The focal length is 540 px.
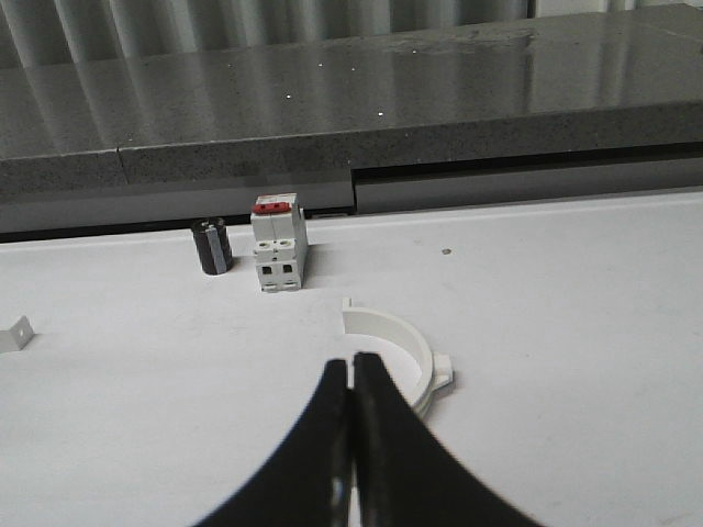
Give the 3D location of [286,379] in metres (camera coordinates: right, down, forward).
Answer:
(-0.042, 0.087, 0.368)

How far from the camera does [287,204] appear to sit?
44.3cm

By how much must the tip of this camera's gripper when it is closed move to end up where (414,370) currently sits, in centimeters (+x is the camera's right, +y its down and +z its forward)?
(4.2, 4.8, 24.5)

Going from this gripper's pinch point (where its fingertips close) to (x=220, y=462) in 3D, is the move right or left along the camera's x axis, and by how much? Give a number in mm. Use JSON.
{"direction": "left", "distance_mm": 77}

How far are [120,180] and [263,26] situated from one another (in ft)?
1.955

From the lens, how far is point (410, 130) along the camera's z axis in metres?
0.513

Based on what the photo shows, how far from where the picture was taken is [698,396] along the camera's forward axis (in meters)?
0.319

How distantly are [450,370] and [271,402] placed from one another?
11.6 cm

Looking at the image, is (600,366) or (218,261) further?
(218,261)

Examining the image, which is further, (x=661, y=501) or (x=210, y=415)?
(x=210, y=415)

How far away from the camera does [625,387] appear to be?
1.087 ft

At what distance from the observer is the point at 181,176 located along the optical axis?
0.545 m

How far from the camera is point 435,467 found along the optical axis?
73mm

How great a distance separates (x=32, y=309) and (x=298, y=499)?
19.42 inches

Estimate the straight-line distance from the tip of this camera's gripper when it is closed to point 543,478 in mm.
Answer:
212

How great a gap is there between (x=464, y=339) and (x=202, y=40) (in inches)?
34.48

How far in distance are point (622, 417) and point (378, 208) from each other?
0.327 meters

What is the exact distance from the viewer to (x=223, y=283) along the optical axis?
1.583 feet

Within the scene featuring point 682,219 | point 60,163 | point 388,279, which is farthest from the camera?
point 60,163

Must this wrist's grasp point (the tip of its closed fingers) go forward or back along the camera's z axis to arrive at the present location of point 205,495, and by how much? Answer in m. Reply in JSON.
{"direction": "forward", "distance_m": 0.179}

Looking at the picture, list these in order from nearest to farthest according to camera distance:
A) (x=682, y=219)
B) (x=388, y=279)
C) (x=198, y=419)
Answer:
(x=198, y=419) < (x=388, y=279) < (x=682, y=219)

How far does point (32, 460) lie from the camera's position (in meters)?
0.330

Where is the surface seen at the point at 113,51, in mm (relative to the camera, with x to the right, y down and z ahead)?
(-454, -388, 1059)

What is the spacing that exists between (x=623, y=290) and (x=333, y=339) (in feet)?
0.734

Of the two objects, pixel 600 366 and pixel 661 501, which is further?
pixel 600 366

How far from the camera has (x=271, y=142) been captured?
0.524 meters

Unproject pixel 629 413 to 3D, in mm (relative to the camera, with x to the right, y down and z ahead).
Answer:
(162, 93, 314)
